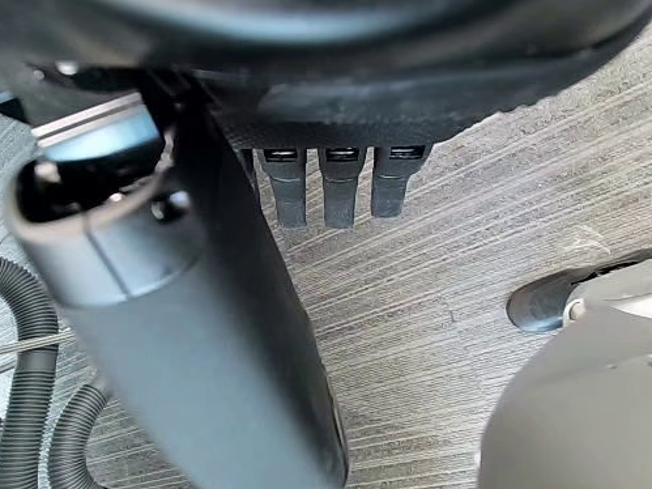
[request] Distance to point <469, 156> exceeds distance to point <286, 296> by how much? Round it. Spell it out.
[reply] Fifty-five centimetres
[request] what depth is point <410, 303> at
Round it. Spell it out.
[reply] Sixty-five centimetres
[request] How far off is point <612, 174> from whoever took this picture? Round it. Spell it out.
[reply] Fifty-five centimetres
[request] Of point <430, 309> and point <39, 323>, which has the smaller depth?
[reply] Point <39, 323>
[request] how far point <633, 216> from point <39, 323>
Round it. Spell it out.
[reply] Seventy-eight centimetres
